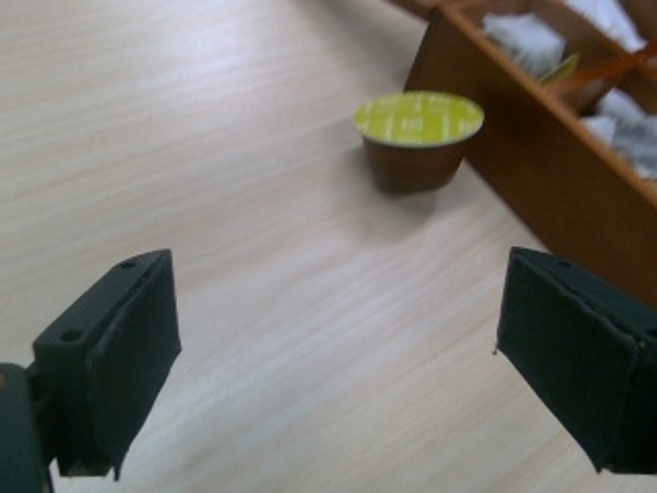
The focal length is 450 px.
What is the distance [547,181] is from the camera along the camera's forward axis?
0.196 metres

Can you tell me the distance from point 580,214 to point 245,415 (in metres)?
0.153

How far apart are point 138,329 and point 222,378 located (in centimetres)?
8.6

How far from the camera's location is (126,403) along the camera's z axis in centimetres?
7.0

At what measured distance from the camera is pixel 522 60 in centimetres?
20.7

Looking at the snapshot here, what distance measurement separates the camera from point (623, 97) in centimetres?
20.8

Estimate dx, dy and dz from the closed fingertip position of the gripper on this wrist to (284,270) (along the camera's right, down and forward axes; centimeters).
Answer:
(-1.9, 0.2, 6.8)

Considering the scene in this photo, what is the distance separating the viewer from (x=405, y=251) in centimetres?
19.7

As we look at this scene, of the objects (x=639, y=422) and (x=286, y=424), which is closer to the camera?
(x=639, y=422)

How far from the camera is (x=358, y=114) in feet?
0.664

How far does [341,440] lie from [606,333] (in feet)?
0.345

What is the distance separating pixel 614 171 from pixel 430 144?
6.7 cm

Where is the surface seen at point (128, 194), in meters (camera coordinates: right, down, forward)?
(-0.086, -0.023, 0.185)

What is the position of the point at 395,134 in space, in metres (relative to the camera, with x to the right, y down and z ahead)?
(0.027, -0.047, 0.189)

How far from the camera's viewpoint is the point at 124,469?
13.6 centimetres

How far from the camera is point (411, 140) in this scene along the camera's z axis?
7.29 inches

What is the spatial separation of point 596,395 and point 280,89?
0.205 m

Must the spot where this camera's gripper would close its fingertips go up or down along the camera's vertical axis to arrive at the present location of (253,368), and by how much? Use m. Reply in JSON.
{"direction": "down", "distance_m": 0.037}

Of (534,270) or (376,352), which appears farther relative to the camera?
(376,352)

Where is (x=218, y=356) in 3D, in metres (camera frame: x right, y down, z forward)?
(-0.040, 0.040, 0.160)

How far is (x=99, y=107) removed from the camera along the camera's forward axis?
20.6 cm

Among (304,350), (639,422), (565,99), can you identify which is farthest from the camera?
(565,99)

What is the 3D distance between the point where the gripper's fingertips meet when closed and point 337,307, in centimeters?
6.6

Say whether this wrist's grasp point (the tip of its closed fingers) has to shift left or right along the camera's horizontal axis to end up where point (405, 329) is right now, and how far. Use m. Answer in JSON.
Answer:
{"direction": "right", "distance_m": 0.029}

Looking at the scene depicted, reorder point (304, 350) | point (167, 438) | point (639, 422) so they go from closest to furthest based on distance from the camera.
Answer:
point (639, 422) < point (167, 438) < point (304, 350)

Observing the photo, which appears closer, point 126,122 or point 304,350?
point 304,350

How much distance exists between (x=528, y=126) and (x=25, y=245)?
210 millimetres
